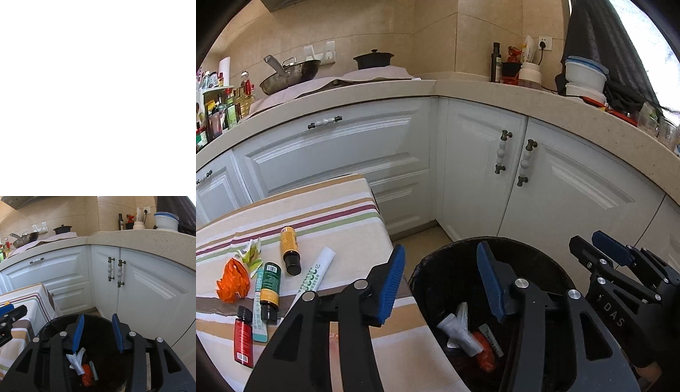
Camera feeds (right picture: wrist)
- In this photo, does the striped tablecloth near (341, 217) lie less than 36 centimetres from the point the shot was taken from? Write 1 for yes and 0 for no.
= 1
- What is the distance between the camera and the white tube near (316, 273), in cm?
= 15.0
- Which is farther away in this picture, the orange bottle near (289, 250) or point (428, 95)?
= point (428, 95)
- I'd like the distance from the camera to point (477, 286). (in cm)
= 35.3
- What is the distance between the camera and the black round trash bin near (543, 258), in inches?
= 11.0
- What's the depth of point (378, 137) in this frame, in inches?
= 24.2
